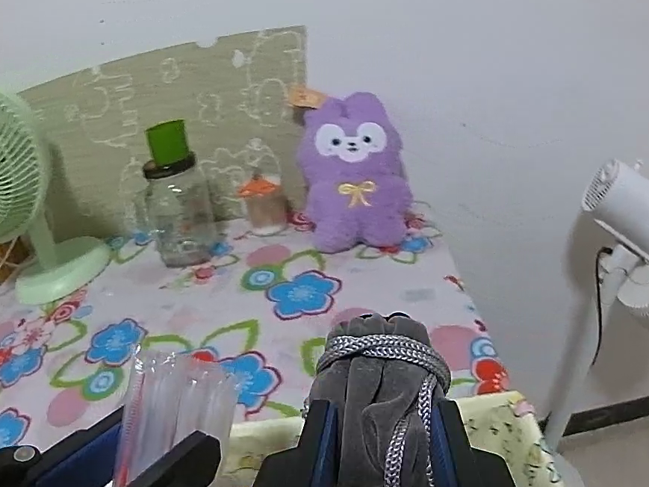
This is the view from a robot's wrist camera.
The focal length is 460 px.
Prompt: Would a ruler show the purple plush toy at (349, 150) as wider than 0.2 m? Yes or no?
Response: No.

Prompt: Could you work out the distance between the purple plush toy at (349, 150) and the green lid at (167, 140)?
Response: About 0.228 m.

